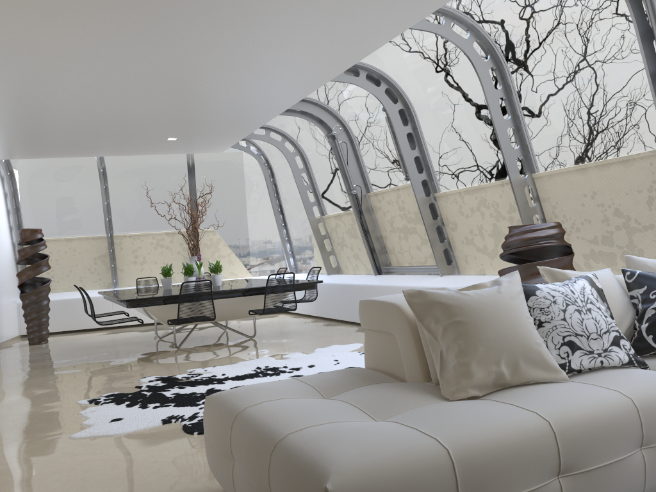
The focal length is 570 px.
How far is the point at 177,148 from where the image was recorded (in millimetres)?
8851

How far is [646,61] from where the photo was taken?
401 centimetres

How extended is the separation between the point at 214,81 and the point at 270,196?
5221mm

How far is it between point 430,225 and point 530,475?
16.7ft

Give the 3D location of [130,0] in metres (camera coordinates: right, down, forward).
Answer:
(-1.33, -1.65, 3.82)

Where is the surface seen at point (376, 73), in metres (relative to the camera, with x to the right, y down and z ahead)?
(0.56, -2.01, 6.63)

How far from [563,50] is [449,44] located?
1.19m

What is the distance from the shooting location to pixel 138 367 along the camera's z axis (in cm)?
627

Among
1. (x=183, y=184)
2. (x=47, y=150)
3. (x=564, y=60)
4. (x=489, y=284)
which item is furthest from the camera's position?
(x=183, y=184)

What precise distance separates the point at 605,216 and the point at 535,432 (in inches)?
141

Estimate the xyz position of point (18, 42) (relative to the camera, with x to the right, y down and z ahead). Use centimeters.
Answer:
(-238, -157, 438)

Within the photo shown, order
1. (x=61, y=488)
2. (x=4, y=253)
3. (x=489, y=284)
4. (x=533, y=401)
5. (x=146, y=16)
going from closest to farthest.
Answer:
(x=533, y=401)
(x=489, y=284)
(x=61, y=488)
(x=146, y=16)
(x=4, y=253)

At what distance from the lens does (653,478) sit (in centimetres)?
224

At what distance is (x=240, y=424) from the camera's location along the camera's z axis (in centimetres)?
235

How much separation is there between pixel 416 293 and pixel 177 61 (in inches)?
138

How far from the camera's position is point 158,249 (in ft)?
35.3

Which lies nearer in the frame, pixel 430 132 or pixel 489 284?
pixel 489 284

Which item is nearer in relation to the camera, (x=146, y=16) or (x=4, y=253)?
(x=146, y=16)

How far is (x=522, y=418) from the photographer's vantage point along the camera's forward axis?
205 centimetres

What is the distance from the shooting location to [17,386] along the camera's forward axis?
5.69 m

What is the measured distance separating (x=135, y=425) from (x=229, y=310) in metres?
3.38

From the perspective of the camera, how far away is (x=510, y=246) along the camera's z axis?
15.2 ft

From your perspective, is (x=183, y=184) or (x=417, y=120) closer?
(x=417, y=120)
